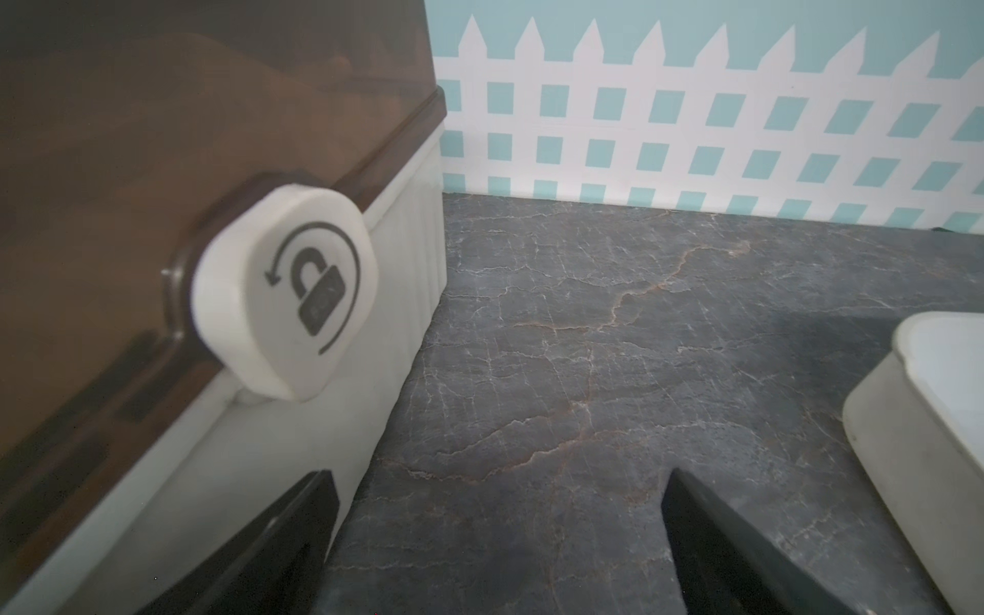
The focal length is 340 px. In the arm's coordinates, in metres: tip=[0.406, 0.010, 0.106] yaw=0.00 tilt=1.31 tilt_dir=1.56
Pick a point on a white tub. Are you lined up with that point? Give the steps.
White tub: pixel (893, 443)
Where the gripper would land if it went straight down: (493, 579)
Error right in the picture ≈ 0.197 m
Error up in the picture ≈ 0.043 m
Picture right, in the arm's axes = (cos(yaw), sin(yaw)) = (cos(0.00), sin(0.00)) = (1.000, 0.000)
Picture up, in the arm's axes = (-sin(yaw), cos(yaw)) = (0.000, 1.000)
Move = error right · picture right + error up · picture up = 0.197 · (1.000, 0.000) + 0.043 · (0.000, 1.000) = (0.197, 0.043) m
New position = tip + move = (0.406, 0.010) + (0.197, 0.043) = (0.603, 0.053) m
Length of the move = √(0.197² + 0.043²) = 0.202 m
Lined up (within 0.02 m)? 0.202 ≥ 0.02, so no
